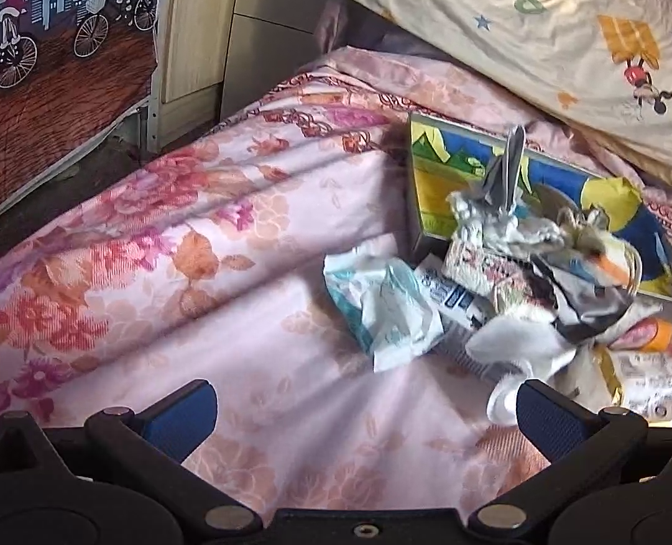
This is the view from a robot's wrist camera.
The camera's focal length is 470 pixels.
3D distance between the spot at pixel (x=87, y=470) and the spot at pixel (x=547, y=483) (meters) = 0.09
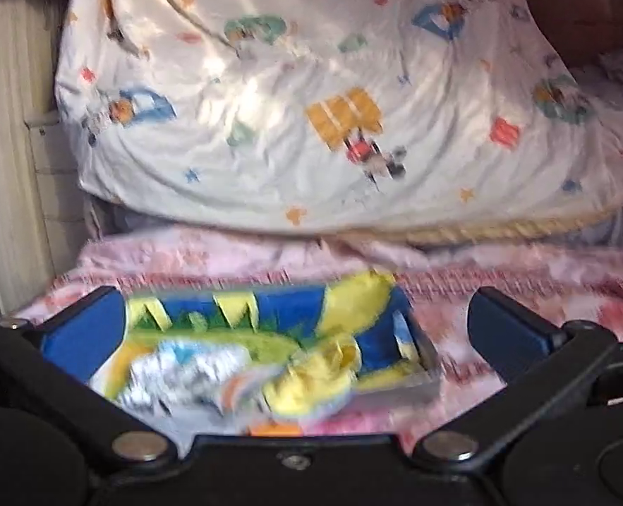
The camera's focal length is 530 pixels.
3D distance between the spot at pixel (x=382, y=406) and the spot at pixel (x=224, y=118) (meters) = 0.47
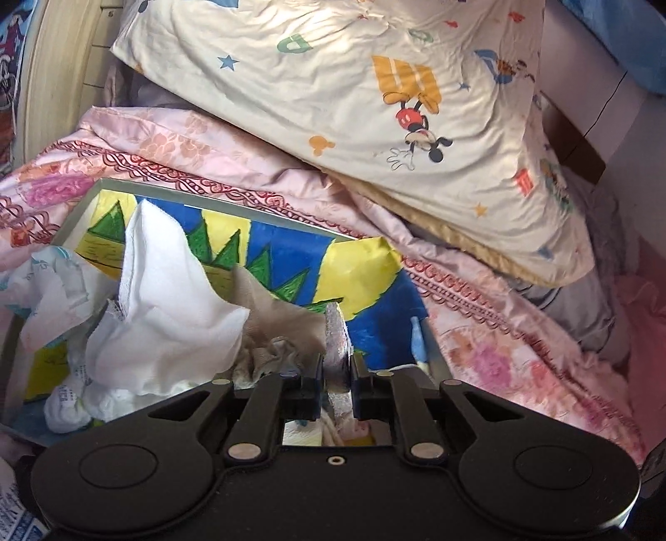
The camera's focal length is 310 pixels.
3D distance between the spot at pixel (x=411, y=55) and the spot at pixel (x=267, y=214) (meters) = 0.36
